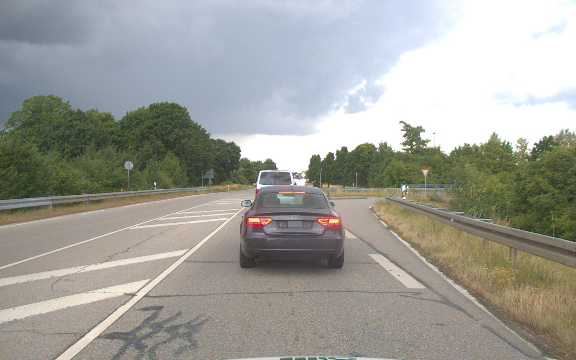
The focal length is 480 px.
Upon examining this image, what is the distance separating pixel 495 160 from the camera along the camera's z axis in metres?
78.1

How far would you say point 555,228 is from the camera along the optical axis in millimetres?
23701

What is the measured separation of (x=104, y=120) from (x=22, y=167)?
51716 millimetres

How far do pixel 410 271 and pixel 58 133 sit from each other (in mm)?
56668

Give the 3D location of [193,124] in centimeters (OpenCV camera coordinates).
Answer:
(-1412, -711, 6878)

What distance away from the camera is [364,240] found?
1251 cm

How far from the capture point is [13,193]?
20575 mm

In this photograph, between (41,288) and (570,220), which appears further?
(570,220)

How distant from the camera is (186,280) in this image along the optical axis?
24.2 feet

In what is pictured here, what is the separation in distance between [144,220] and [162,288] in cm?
1194

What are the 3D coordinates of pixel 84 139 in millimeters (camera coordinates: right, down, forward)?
(-24775, -4286, 57689)

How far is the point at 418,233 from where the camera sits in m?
12.7

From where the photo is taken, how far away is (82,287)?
6.75 m

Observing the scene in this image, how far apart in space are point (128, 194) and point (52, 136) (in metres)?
30.3

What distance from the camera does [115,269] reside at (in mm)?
8149

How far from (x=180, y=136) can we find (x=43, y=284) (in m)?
60.8

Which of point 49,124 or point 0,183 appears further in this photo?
point 49,124

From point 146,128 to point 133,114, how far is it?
17.5 ft

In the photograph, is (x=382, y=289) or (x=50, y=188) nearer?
(x=382, y=289)

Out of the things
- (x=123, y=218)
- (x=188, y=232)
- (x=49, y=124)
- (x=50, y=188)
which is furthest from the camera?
(x=49, y=124)

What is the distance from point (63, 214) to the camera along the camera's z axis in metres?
20.1

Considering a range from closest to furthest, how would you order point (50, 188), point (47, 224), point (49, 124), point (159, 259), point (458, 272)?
1. point (458, 272)
2. point (159, 259)
3. point (47, 224)
4. point (50, 188)
5. point (49, 124)

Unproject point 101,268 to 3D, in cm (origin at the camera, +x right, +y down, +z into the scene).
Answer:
(-325, 148, 824)
